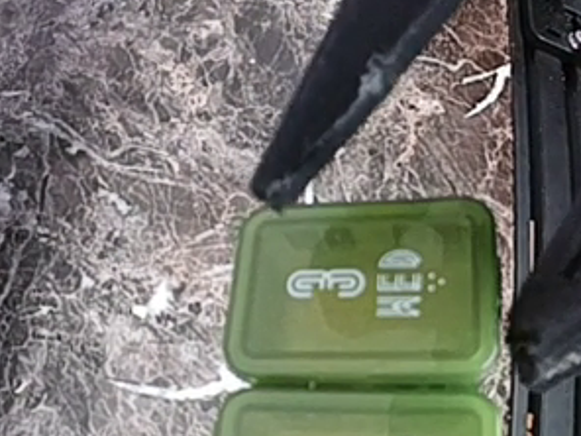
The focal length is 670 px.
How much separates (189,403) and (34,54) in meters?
0.175

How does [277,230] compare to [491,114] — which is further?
[491,114]

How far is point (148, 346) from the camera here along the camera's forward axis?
262 mm

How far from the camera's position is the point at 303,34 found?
1.133ft

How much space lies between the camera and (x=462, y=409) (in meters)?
0.085

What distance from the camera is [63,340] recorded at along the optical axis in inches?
9.97

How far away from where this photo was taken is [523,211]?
34.5 centimetres

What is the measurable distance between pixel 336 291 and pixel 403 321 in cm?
1.1

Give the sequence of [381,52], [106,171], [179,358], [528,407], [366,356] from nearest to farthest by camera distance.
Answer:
[381,52], [366,356], [179,358], [106,171], [528,407]

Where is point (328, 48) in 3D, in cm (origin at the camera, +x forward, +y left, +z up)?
(7.1, -0.4, 1.8)

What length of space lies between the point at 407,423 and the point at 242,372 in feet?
0.082

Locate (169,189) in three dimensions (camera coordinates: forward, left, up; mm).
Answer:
(291, 52, 13)

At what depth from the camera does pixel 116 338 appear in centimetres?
26.0

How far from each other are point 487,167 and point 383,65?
0.966ft

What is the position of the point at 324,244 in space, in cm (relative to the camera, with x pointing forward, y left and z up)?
(10.0, -0.5, -0.4)

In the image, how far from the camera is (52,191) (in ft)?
0.901

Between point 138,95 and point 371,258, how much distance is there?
0.760 ft

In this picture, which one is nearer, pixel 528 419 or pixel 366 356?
pixel 366 356

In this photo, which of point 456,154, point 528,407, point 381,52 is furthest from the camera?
point 456,154

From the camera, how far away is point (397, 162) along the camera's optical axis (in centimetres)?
33.3

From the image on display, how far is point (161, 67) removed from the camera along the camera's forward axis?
31.3cm

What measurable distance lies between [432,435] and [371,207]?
35 mm
